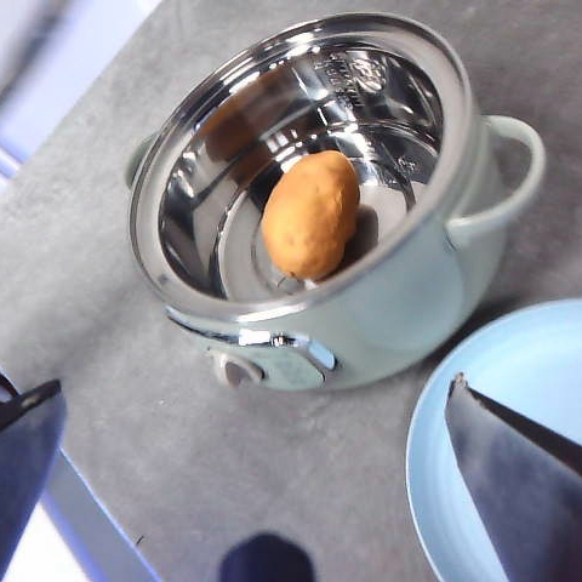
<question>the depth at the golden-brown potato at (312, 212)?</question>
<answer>36.0 cm.</answer>
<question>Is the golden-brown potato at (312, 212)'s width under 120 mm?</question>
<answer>Yes.</answer>
